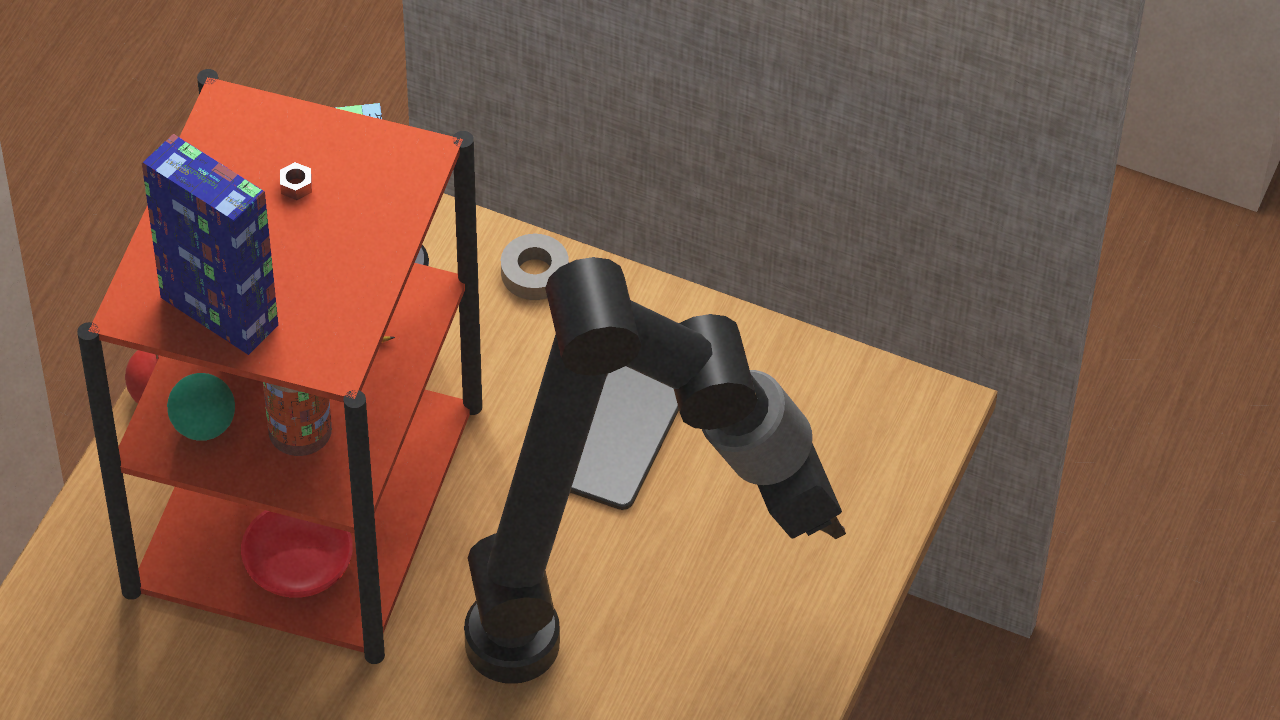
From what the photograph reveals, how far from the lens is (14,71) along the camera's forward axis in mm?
5000

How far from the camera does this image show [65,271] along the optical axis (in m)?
4.821

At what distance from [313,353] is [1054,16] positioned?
0.857 metres

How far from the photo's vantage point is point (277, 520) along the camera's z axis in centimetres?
358.8

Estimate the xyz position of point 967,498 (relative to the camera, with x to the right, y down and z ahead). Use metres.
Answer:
(0.356, 0.151, 4.374)

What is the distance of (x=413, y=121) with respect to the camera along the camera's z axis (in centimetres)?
426.2

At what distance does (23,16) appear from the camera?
5053 millimetres

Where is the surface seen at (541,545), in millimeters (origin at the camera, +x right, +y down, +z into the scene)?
(-83, 156, 3377)

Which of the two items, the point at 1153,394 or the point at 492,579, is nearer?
the point at 492,579

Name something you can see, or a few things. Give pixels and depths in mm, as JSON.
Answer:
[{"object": "bowl", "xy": [294, 554], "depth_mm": 3579}]

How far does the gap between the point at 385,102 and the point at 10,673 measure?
159.4 cm

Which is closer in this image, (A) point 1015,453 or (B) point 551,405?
(B) point 551,405

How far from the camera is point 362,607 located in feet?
11.347

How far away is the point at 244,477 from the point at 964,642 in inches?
53.12

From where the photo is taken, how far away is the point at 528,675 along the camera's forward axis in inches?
138.12

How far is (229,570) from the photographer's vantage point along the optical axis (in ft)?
11.722

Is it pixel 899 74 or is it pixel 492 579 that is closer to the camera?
pixel 492 579

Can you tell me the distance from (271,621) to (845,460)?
543 millimetres
